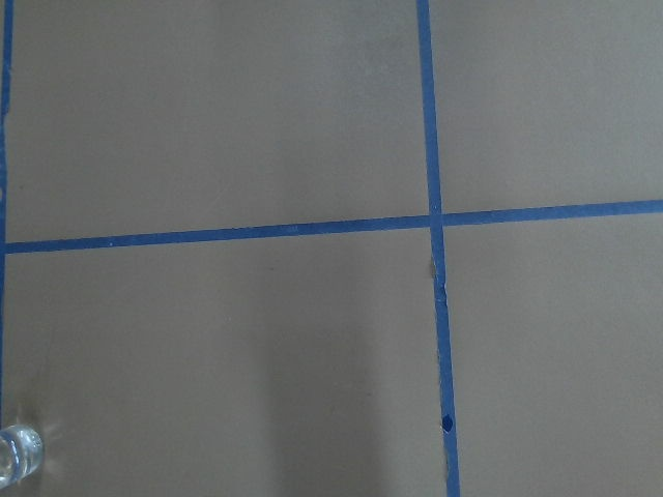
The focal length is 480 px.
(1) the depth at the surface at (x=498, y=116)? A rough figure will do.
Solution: around 39 centimeters
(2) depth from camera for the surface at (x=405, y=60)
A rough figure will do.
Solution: around 41 centimeters
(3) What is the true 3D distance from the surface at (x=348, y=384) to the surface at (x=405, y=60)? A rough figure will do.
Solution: around 28 centimeters
